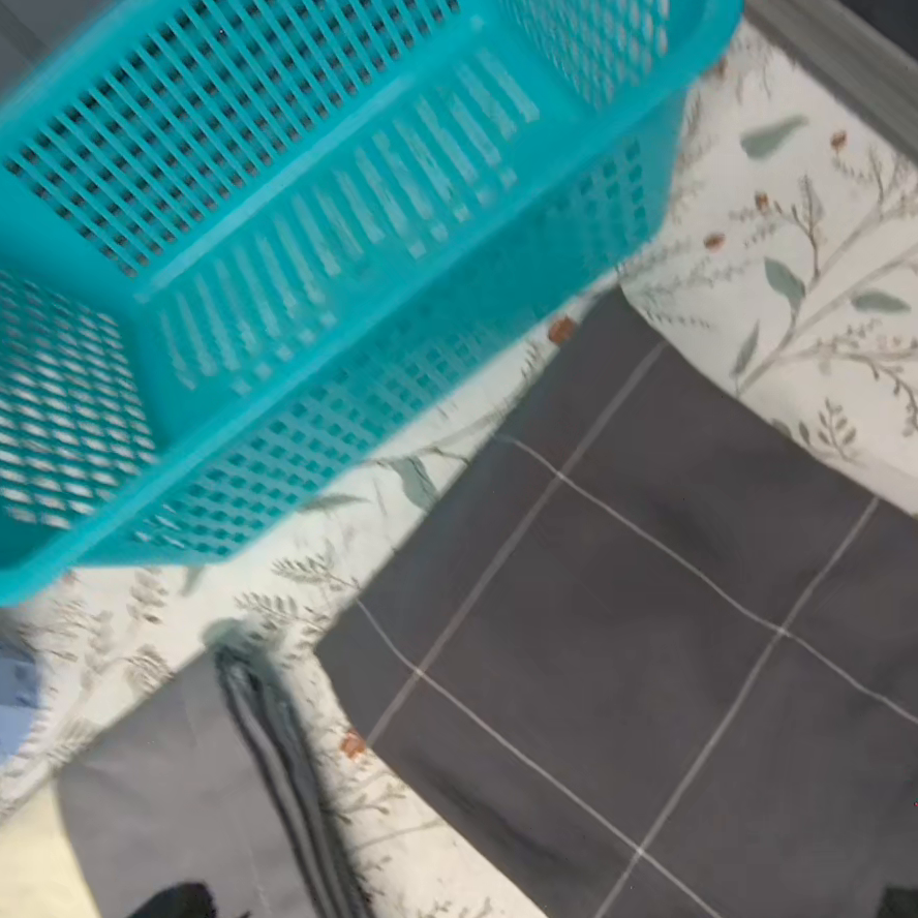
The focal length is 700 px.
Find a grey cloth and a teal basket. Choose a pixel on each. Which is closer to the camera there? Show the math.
Grey cloth: at (722, 703), depth ≈ 26.2 cm
Teal basket: at (343, 151), depth ≈ 42.3 cm
Depths: 26.2 < 42.3
Closer: grey cloth
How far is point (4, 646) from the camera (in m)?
0.38
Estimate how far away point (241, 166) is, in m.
0.41
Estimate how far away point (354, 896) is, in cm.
28.6
